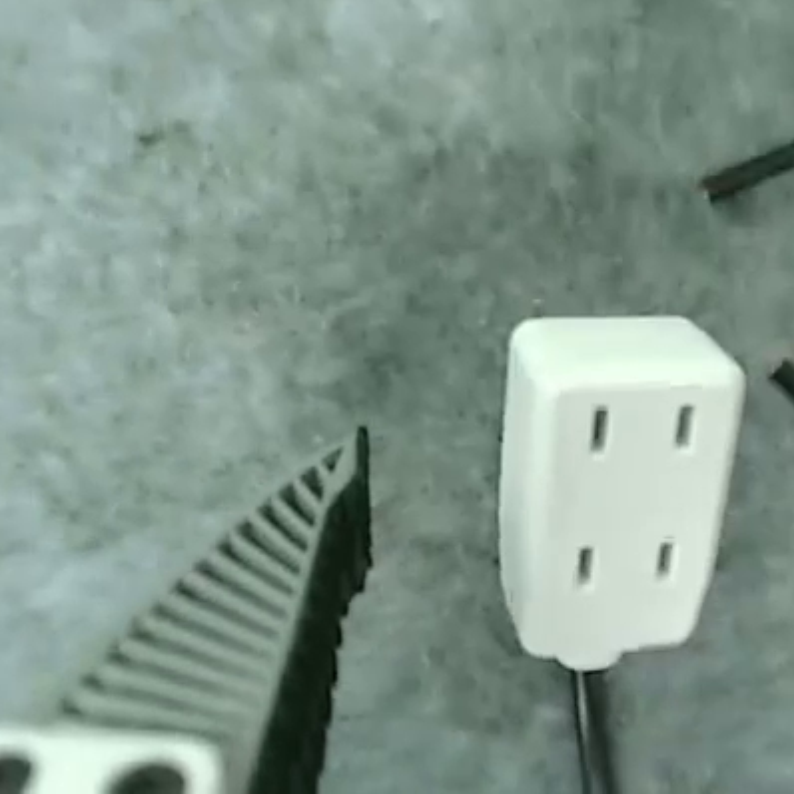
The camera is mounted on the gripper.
Q: What is the depth value of the white connector housing @ (623,405)?
1: 17.3 centimeters
2: 35.7 centimeters
3: 12.0 centimeters
4: 24.8 centimeters
A: 3
Q: How broad is the white connector housing @ (623,405)?
1: 3.2 centimeters
2: 1.5 centimeters
3: 6.8 centimeters
A: 1
Q: What length does the white connector housing @ (623,405) have?
1: 7.5 centimeters
2: 5.3 centimeters
A: 2
